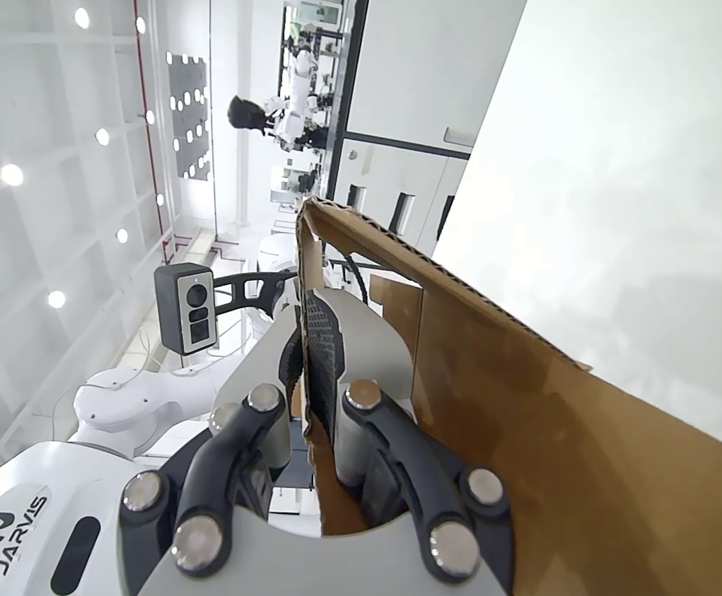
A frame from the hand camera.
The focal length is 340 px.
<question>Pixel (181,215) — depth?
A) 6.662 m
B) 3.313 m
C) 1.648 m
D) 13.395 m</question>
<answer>A) 6.662 m</answer>
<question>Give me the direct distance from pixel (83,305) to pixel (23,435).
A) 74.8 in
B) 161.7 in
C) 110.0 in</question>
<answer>A) 74.8 in</answer>
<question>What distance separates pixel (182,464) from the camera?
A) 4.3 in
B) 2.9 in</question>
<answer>B) 2.9 in</answer>
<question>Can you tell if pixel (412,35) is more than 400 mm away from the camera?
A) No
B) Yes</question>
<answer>B) Yes</answer>
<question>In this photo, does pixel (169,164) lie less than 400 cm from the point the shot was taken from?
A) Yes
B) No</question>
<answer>B) No</answer>
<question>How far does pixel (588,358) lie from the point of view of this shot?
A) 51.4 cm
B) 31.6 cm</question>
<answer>B) 31.6 cm</answer>
